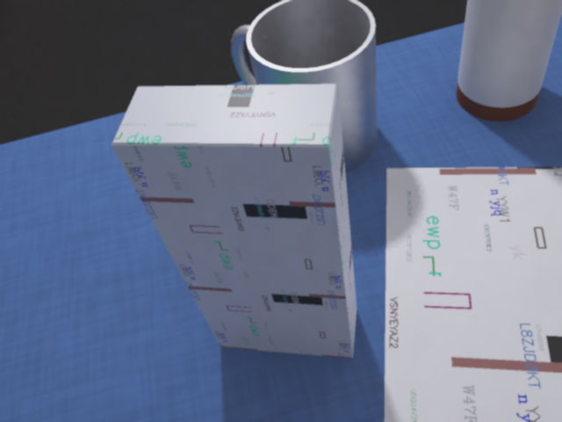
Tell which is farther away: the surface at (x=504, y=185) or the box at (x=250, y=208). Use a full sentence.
Of the surface at (x=504, y=185) and the box at (x=250, y=208), the one farther from the camera is the surface at (x=504, y=185).
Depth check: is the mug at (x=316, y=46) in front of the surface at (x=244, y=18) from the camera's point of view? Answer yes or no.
Yes.
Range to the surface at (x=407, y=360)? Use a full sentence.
The distance between the lens and the surface at (x=407, y=360) is 343mm.
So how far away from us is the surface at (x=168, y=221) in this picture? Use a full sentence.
The distance from the camera to the surface at (x=168, y=221) is 258mm.
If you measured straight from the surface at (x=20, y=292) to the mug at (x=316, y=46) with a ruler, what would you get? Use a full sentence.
A string stretched from the surface at (x=20, y=292) to the mug at (x=316, y=46) would measure 292mm.
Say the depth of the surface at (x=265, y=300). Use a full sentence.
The distance between the lens and the surface at (x=265, y=300) is 304mm.
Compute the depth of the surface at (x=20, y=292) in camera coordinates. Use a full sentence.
The depth of the surface at (x=20, y=292) is 417mm.
